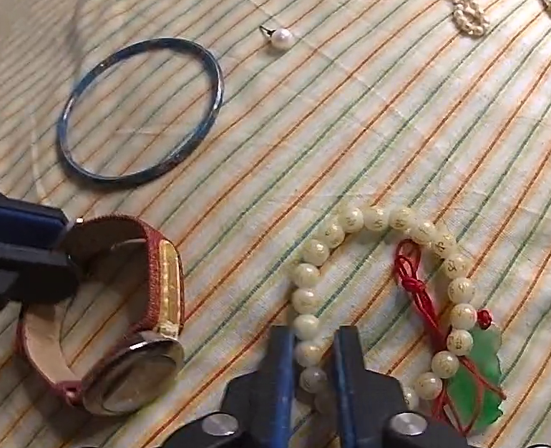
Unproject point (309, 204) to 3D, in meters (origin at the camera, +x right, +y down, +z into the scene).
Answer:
(0.010, -0.006, 0.136)

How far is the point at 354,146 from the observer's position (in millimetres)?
142

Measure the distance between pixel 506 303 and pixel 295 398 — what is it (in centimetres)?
6.7

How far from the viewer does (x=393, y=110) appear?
14.5cm

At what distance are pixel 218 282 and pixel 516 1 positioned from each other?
17.8 centimetres

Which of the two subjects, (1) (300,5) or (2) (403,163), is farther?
(1) (300,5)

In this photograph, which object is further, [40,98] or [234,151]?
[40,98]

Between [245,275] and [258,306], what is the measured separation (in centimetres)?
1.0

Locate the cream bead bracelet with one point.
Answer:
(372, 220)

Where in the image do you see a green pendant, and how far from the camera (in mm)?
(479, 377), 107 mm

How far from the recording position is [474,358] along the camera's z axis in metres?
0.109

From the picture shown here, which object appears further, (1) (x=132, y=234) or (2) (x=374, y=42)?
(2) (x=374, y=42)

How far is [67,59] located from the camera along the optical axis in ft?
0.593

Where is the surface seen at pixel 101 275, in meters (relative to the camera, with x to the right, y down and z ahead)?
(-0.058, 0.017, 0.137)

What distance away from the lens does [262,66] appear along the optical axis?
0.160m

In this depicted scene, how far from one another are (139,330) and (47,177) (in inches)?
3.41

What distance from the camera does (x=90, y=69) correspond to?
0.175 metres

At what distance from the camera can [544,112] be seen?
0.136 metres

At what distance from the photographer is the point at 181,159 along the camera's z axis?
0.148 meters
